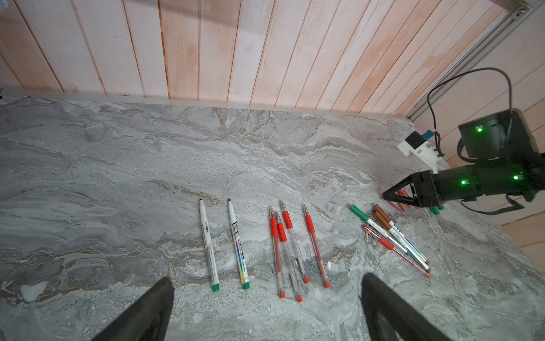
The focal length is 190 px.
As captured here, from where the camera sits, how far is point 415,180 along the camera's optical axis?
392 millimetres

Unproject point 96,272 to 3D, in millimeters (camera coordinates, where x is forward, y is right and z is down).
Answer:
(235, -210, 111)

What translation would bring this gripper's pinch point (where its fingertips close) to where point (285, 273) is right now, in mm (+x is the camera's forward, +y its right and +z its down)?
(208, 31, 93)

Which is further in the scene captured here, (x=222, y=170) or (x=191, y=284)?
(x=222, y=170)

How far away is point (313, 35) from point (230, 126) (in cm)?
27.7

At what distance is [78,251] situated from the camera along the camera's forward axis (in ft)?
0.789

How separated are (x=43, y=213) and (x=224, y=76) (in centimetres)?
38.8

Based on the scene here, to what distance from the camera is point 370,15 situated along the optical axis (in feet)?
1.476

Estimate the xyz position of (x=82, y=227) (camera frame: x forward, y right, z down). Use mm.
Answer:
(255, -246, 64)

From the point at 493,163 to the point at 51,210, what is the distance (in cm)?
67.1

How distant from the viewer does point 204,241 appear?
0.937 ft

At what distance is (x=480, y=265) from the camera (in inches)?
17.45

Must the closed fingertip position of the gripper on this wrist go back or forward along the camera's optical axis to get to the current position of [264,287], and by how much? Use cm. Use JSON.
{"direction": "forward", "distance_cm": 18.8}

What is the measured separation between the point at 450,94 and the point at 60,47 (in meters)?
1.090

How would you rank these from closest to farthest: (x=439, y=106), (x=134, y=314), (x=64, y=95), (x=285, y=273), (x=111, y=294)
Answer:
(x=134, y=314) → (x=111, y=294) → (x=285, y=273) → (x=64, y=95) → (x=439, y=106)

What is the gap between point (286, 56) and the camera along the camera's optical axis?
1.517 feet

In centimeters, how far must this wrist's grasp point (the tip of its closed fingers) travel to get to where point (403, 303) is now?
5.7

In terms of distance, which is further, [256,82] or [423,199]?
[256,82]

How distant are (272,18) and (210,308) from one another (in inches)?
19.47

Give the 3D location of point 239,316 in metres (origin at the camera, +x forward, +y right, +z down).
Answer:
(0.255, -0.037, 0.175)

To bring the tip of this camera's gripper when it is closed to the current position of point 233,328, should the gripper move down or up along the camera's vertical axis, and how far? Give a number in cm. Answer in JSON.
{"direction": "down", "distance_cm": 13.3}

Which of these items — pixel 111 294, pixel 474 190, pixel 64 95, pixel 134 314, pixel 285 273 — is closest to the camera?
pixel 134 314

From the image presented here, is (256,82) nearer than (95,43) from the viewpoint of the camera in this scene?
No

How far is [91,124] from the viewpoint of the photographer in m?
0.337

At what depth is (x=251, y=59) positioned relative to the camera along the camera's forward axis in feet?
1.456

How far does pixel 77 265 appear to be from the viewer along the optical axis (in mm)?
234

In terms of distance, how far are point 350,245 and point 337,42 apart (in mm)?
449
